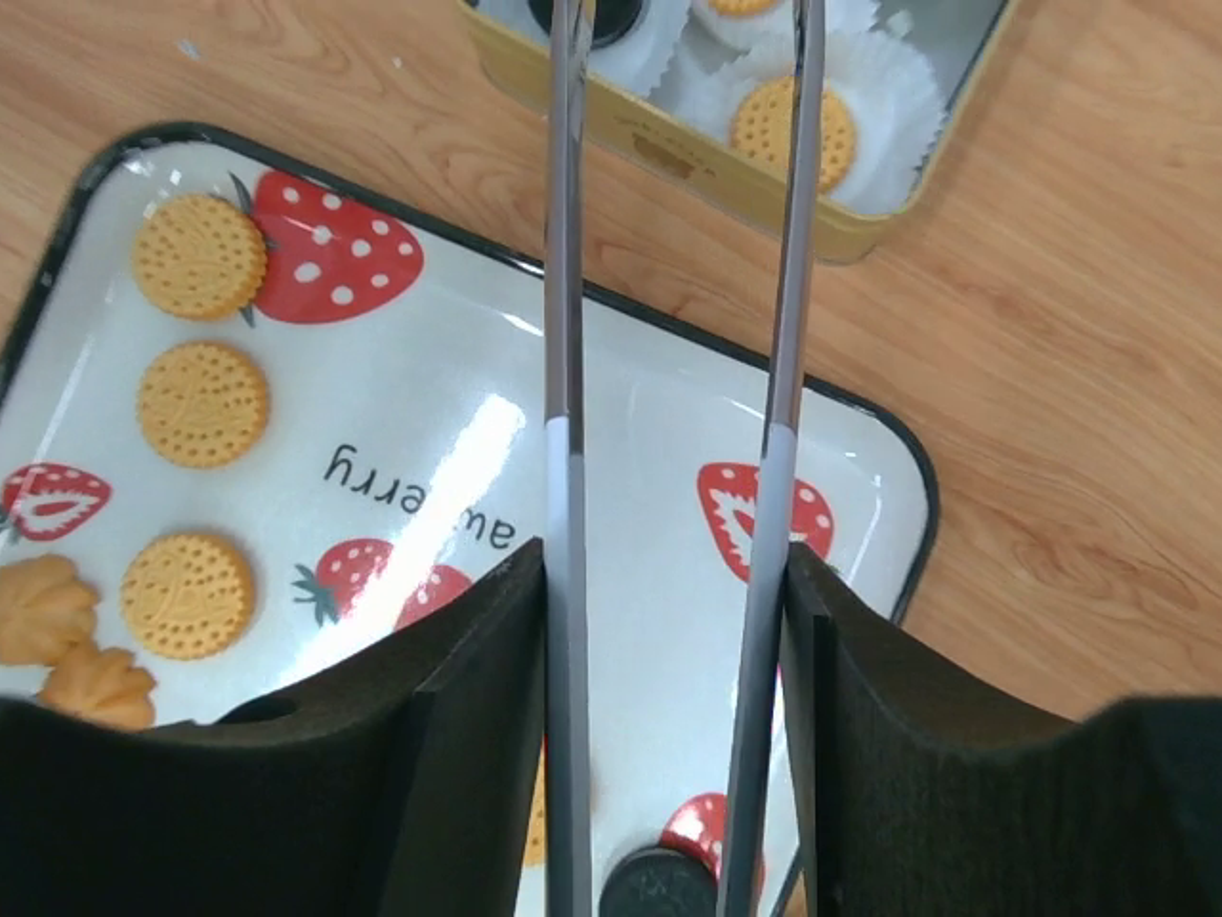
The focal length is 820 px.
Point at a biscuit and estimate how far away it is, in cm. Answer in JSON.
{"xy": [199, 258], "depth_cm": 31.1}
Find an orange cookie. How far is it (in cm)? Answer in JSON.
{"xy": [37, 602], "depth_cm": 31.1}
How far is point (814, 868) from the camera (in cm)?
10.6
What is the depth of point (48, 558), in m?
0.314
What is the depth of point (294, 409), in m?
0.323
